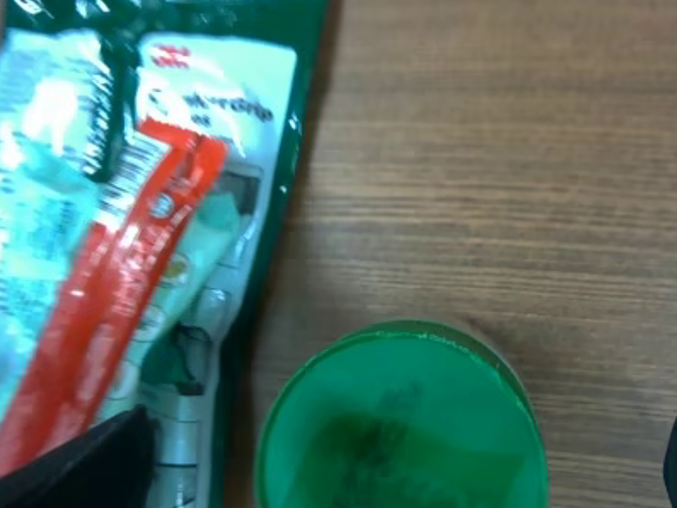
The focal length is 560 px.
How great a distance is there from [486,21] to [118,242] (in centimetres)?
15.4

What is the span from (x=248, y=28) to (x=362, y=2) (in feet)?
0.152

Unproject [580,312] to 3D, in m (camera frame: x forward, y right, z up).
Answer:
(0.192, 0.088, -0.022)

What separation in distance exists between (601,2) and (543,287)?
4.37 inches

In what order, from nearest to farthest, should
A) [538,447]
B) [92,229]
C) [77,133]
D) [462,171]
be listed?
[538,447], [92,229], [462,171], [77,133]

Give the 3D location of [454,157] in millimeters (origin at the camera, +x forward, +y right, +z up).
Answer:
(206, 45, 37)

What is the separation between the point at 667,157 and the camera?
7.37 inches

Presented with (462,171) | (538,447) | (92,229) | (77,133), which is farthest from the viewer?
(77,133)

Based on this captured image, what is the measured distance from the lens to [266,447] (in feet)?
0.433

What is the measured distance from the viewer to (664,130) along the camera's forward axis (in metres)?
0.188

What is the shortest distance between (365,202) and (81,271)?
3.89 inches

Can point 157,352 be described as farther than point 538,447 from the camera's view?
Yes

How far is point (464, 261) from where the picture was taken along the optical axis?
0.667 feet

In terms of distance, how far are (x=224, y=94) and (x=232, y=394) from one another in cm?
11.3

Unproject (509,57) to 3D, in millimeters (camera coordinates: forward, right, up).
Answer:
(204, 66, 76)

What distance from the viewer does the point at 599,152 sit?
0.194 metres

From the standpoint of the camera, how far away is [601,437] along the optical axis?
0.188 meters

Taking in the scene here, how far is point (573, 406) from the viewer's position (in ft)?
0.627

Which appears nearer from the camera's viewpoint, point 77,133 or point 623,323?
point 623,323

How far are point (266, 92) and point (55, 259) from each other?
9.3cm

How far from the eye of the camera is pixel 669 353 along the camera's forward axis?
184 millimetres

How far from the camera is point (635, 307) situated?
7.39 inches

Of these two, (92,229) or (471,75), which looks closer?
(92,229)
